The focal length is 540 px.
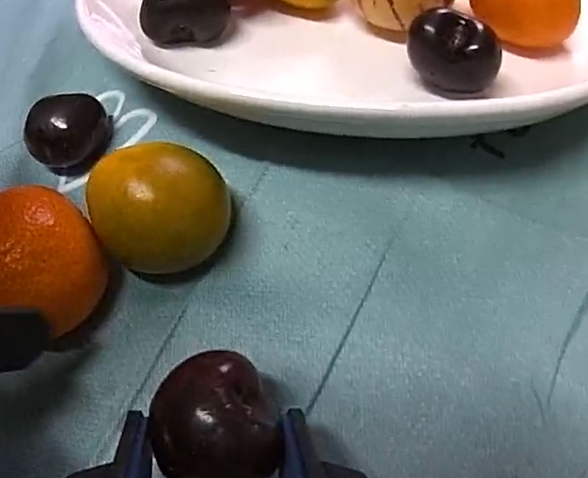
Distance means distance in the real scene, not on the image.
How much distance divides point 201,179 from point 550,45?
139mm

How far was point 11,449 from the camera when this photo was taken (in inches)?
5.24

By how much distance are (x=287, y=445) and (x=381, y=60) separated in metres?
0.141

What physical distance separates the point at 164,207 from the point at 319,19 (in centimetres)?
11.6

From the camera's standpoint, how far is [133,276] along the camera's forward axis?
0.160 metres

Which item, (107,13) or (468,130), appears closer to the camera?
(468,130)

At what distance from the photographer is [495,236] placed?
0.488ft

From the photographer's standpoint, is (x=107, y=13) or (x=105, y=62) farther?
(x=105, y=62)

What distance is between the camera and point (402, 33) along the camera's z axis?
0.643 feet

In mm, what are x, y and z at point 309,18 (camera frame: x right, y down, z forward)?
(8, -91, 209)

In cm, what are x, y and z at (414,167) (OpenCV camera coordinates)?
(3.8, -2.3, 16.4)

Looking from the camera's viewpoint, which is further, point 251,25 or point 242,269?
point 251,25

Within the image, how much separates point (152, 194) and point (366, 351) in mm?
70

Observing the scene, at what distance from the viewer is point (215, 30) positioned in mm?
197

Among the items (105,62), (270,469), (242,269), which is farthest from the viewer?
(105,62)

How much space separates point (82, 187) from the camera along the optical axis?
0.183 m

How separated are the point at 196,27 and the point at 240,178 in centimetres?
6.9

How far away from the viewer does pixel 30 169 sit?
0.625 ft

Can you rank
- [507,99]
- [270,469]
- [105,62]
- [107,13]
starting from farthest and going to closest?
[105,62], [107,13], [507,99], [270,469]

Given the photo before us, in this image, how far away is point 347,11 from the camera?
0.683ft

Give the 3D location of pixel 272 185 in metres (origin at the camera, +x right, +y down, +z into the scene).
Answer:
(-0.006, -0.017, 0.167)

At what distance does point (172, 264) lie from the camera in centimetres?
14.6

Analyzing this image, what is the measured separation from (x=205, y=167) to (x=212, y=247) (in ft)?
0.074
